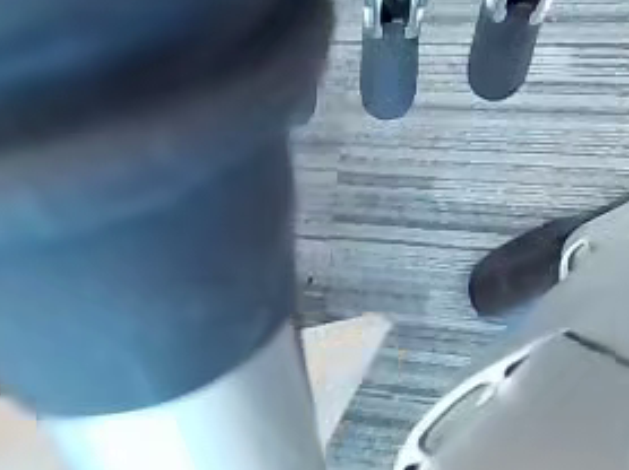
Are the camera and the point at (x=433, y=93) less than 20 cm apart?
No
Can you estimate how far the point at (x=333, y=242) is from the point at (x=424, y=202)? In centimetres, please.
Approx. 8.9 cm
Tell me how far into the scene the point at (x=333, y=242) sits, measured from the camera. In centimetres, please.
Approx. 62.5 cm
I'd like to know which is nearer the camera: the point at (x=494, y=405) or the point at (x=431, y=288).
The point at (x=494, y=405)
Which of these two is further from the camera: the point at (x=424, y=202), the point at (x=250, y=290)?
The point at (x=424, y=202)
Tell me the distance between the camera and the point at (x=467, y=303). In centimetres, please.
Approx. 59.1 cm
